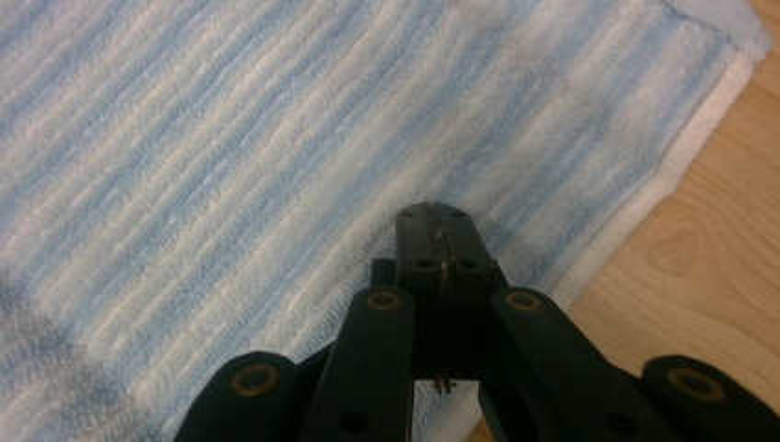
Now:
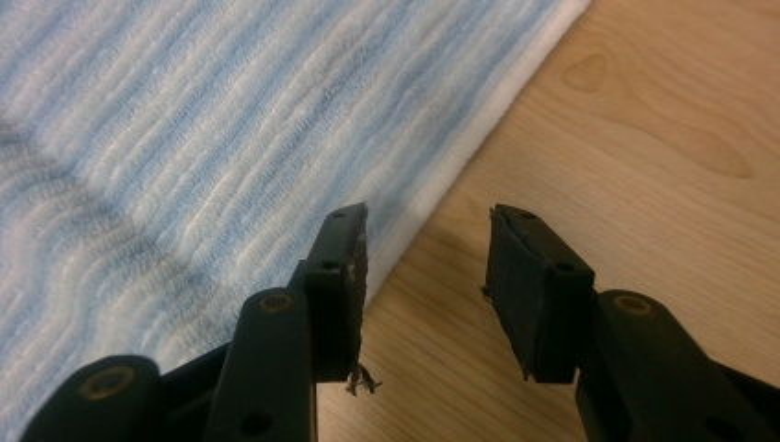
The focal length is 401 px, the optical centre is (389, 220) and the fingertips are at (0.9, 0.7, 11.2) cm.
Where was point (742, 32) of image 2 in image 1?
out of view
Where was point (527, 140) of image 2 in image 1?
[604, 329]
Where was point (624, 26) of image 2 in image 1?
[721, 200]
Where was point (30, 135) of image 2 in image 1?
[22, 289]
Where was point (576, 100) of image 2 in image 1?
[661, 285]
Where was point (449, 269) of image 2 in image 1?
out of view
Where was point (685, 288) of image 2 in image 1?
out of view
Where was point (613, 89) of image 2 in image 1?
[704, 274]
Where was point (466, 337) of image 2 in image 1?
out of view
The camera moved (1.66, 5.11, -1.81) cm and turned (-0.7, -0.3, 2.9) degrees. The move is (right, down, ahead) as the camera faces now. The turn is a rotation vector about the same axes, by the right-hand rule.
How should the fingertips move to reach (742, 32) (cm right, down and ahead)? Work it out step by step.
Match in image 1: out of view, so can't triangulate
Depth by eye ≈ 12.8 cm
Right of the camera = (x - centre x) × depth / focal length = (742 - 389) × 12.8 / 401 = 11.3 cm
Down from the camera = (y - centre y) × depth / focal length = (32 - 220) × 12.8 / 401 = -6.0 cm
From the fingertips = (right, down, depth) - fingertips = (11.3, -6.0, 12.8) - (0.9, 0.7, 11.2) = (10.4, -6.7, 1.6) cm
Between the fingers? no
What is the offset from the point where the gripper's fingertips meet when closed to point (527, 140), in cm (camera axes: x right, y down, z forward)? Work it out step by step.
Match in image 1: (604, 329)
Lens distortion: small
Without the rotation = (604, 329) rotated by (0.7, 0.3, -2.9) degrees = (611, 313)
Shift in y = 313 - 140 = 173 px
Pixels from centre = 313 - 220 = 93 px
Depth = (focal length × move down - pixels from centre × move ahead) / shift = (401 × 5.11 - 93 × (-1.81)) / 173 = (2049.11 - (-168.33)) / 173 = 2217.44 / 173 = 12.8 cm
Right of the camera = (x - centre x) × depth / focal length = (527 - 389) × 12.8 / 401 = 4.4 cm
Down from the camera = (y - centre y) × depth / focal length = (140 - 220) × 12.8 / 401 = -2.6 cm
From the fingertips = (right, down, depth) - fingertips = (4.4, -2.6, 12.8) - (0.9, 0.7, 11.2) = (3.5, -3.3, 1.6) cm
Between the fingers? no
